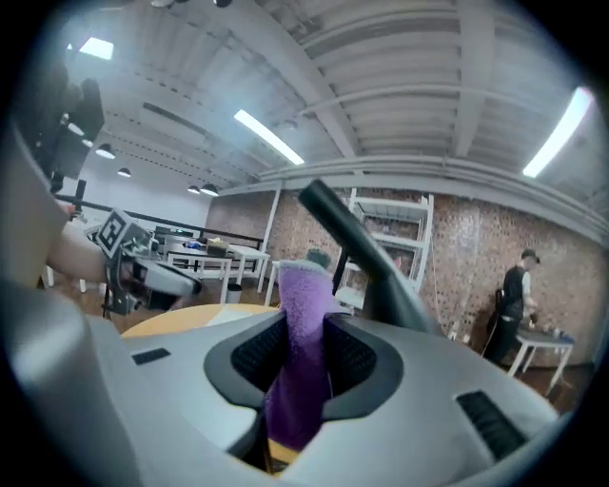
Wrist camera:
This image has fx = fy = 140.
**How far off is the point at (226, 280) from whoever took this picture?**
Approximately 1.71 meters.

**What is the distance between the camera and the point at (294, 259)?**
Approximately 2.97 meters.

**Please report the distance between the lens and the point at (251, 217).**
Approximately 4.09 meters.

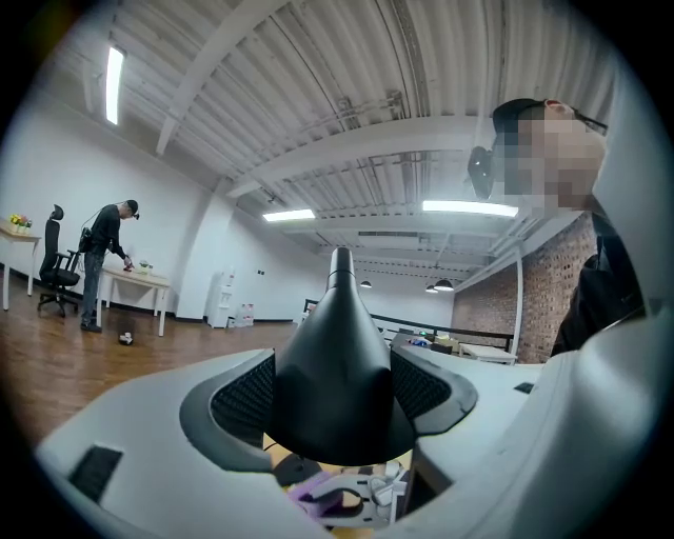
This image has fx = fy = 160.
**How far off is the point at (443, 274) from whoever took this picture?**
Approximately 4.79 meters.

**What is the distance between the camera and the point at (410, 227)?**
Approximately 2.79 meters.

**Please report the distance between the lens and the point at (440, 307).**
Approximately 4.81 meters.

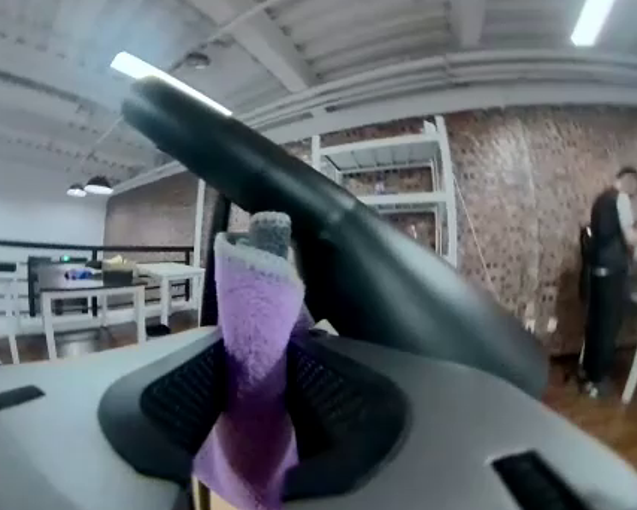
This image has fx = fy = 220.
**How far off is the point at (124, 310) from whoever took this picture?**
Approximately 2.20 meters.

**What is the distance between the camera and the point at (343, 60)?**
Approximately 1.81 meters.

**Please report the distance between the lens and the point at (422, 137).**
Approximately 1.42 meters.

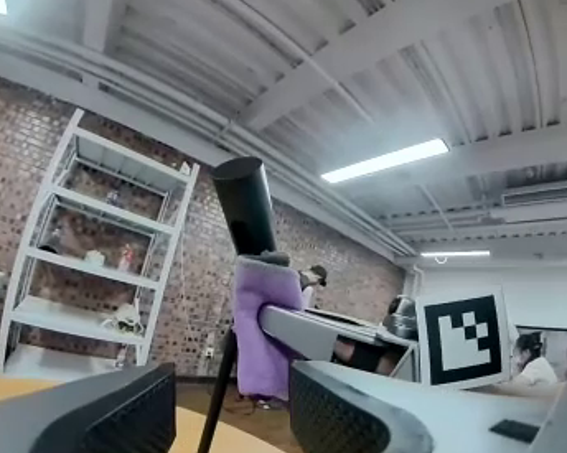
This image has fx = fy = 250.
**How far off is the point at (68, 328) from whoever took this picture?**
Approximately 1.10 meters.

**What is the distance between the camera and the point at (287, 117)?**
Approximately 2.54 meters.

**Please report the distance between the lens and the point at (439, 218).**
Approximately 3.89 meters.

